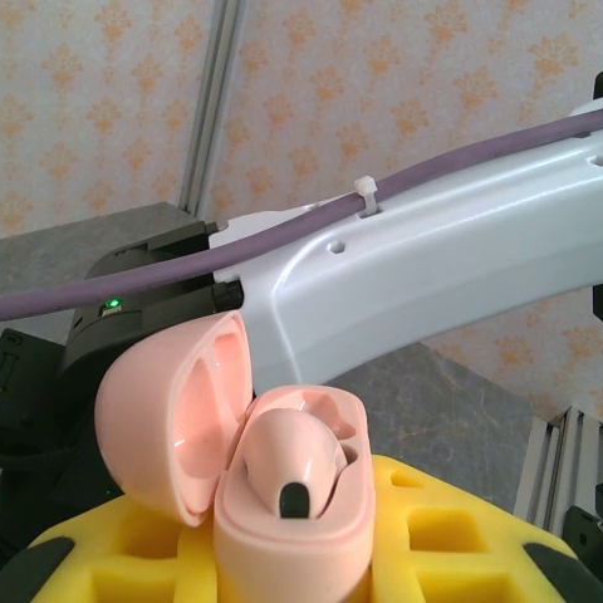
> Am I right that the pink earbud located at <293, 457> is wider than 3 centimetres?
Nope
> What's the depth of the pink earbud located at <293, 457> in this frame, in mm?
58 millimetres
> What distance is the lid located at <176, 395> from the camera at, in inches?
2.3 inches
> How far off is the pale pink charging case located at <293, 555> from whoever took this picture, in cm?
5.3 centimetres
